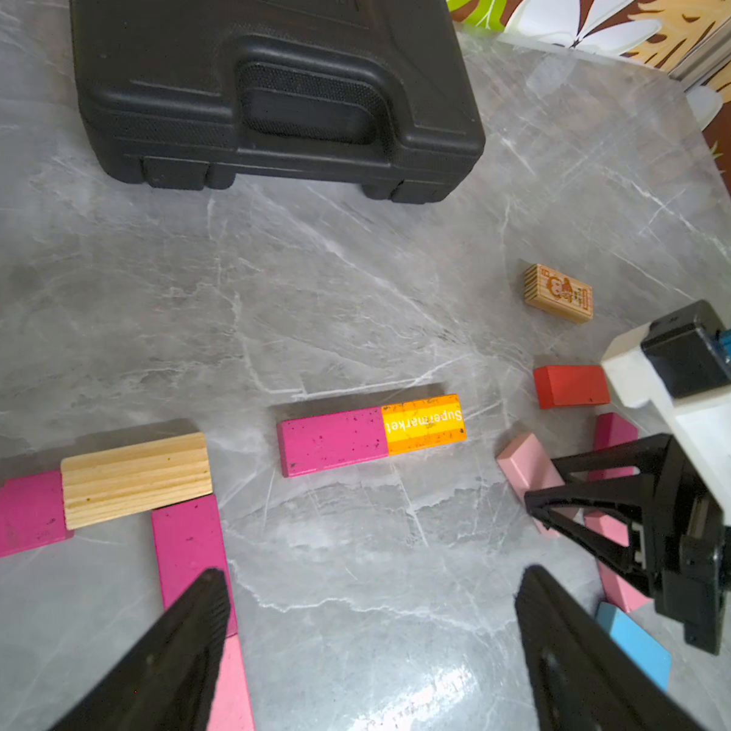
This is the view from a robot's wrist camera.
(1) What's the straight-line gap from fingertip to the plain wood block near x=137, y=478?
A. 14.4cm B. 27.6cm C. 52.9cm
Solution: A
(2) Check which is nearer my gripper tips — the long magenta block near x=186, y=526 or the black case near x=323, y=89.
A. the long magenta block B. the black case
Solution: A
